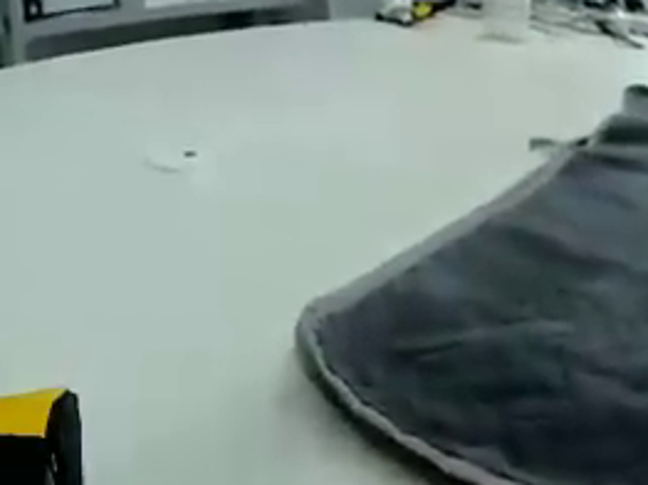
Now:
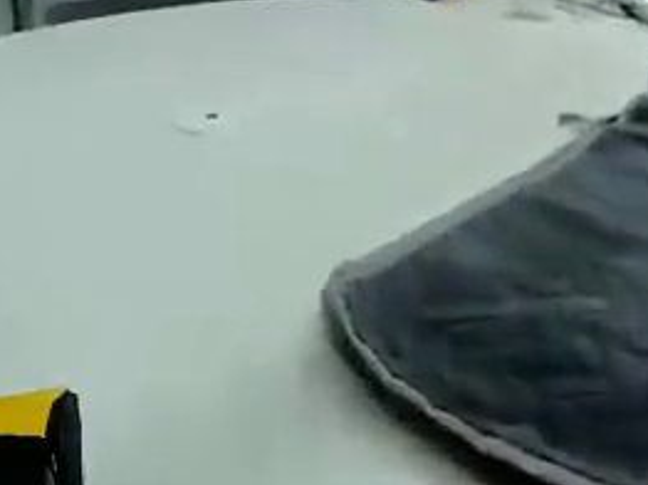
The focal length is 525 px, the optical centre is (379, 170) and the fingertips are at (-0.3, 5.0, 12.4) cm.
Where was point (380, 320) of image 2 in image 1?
[350, 352]
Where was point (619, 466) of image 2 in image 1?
[578, 481]
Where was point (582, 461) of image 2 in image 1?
[542, 478]
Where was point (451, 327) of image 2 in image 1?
[420, 357]
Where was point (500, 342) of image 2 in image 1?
[467, 369]
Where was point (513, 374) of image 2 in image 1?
[478, 399]
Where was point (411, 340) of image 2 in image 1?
[382, 370]
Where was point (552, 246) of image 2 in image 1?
[520, 272]
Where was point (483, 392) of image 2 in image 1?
[449, 416]
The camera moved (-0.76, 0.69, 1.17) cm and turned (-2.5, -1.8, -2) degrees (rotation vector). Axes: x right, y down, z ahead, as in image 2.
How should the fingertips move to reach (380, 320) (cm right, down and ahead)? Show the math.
Same point in image 1: (350, 352)
Lens distortion: small
With the camera's turn undone = (350, 352) rotated by (2.5, 1.8, 2) degrees = (361, 326)
Shift in x = 361 - 380 = -19 px
Pixels from centre = 361 - 379 = -18 px
Depth = (focal length * move right - pixels from centre * move ahead) / shift = (525 * (-0.76) - (-18) * 1.17) / (-19) = (-399 - (-21.06)) / (-19) = -377.94 / (-19) = 19.9 cm
Right of the camera: about 0.0 cm
Down from the camera: about 5.9 cm
From the fingertips = (right, down, depth) - fingertips = (0.0, 5.9, 19.9) - (-0.3, 5.0, 12.4) = (0.3, 0.9, 7.5) cm
Between the fingers? no
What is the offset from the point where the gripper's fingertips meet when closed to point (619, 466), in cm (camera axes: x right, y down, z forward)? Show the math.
Same point in image 1: (578, 481)
Lens distortion: too large to triangulate
Depth: about 13.7 cm
Right of the camera: about 7.8 cm
Down from the camera: about 9.6 cm
From the fingertips = (right, down, depth) - fingertips = (7.8, 9.6, 13.7) - (-0.3, 5.0, 12.4) = (8.1, 4.6, 1.3) cm
Between the fingers? no
